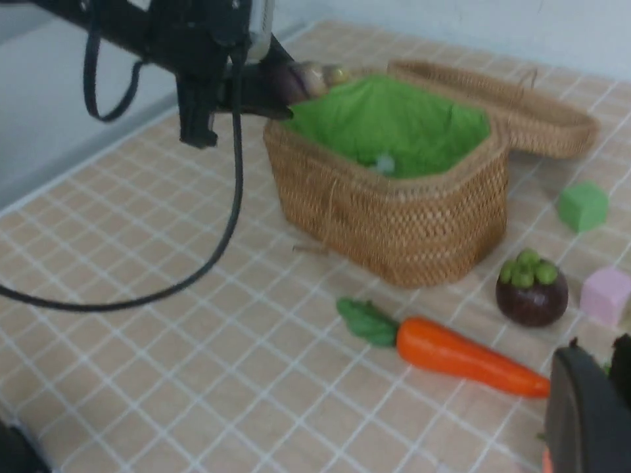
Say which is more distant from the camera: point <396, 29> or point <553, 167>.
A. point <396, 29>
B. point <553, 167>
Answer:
A
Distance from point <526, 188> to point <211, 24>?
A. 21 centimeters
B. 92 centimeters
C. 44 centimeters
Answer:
C
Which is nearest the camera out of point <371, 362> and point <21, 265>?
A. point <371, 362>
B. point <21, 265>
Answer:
A
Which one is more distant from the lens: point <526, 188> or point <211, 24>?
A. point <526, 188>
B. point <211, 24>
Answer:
A
